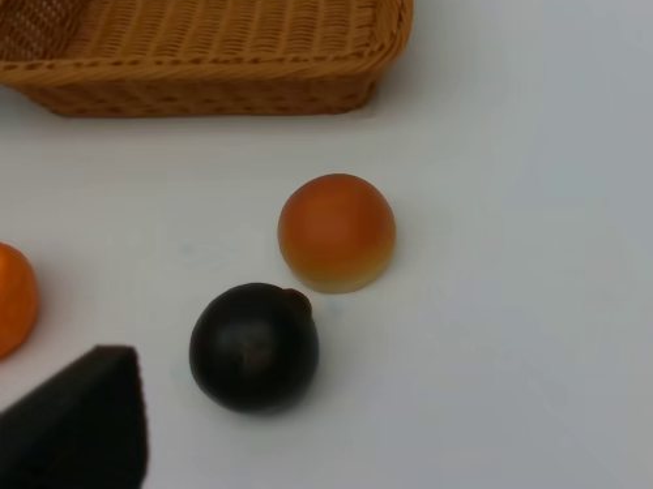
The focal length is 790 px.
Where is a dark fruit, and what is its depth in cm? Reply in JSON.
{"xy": [254, 351], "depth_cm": 37.0}
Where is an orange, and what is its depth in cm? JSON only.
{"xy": [18, 286], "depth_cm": 42.0}
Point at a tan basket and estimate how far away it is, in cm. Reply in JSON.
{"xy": [263, 12], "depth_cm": 64.9}
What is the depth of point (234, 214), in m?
0.493
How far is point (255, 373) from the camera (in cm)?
36.9
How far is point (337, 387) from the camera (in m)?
0.412
